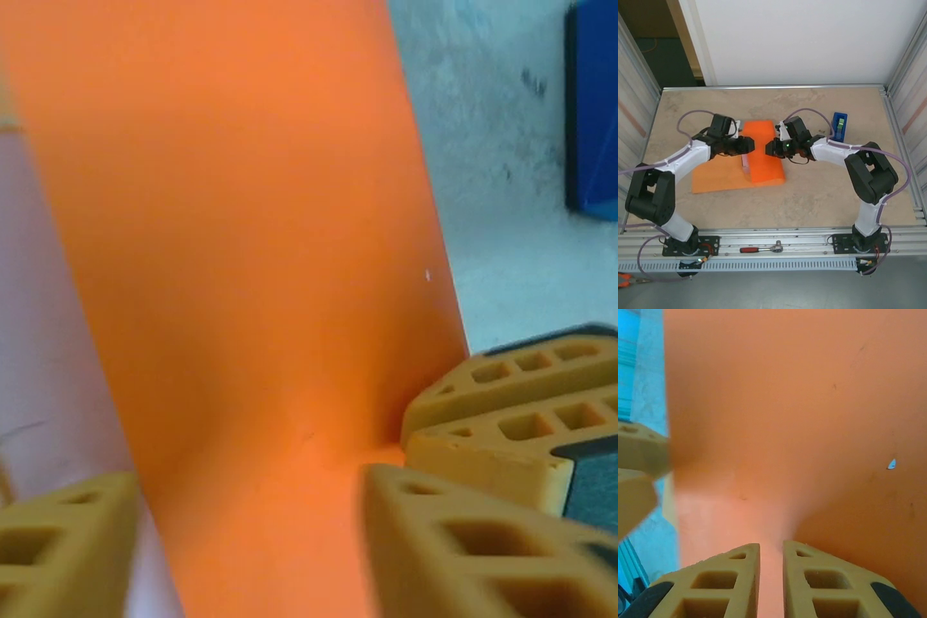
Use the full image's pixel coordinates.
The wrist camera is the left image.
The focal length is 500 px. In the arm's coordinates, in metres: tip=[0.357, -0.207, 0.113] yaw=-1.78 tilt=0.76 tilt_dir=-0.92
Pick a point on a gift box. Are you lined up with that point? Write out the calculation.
Gift box: at (3, 322)
Where the gripper would land, going straight down: (181, 460)
Offset right in the image ≈ -0.039 m
Offset up in the image ≈ 0.032 m
Image right, in the arm's axes = (cos(yaw), sin(yaw)) = (cos(-1.78), sin(-1.78)) = (-0.208, -0.978)
Image up, in the arm's axes = (-sin(yaw), cos(yaw)) = (0.978, -0.208)
Move = offset right × image right + offset up × image up = -0.039 × (-0.208, -0.978) + 0.032 × (0.978, -0.208) = (0.039, 0.031) m
Goal = tip + move = (0.357, -0.207) + (0.039, 0.031) = (0.396, -0.176) m
Length of the move = √(0.039² + 0.031²) = 0.050 m
Lined up (within 0.02 m)? 0.050 ≥ 0.02, so no
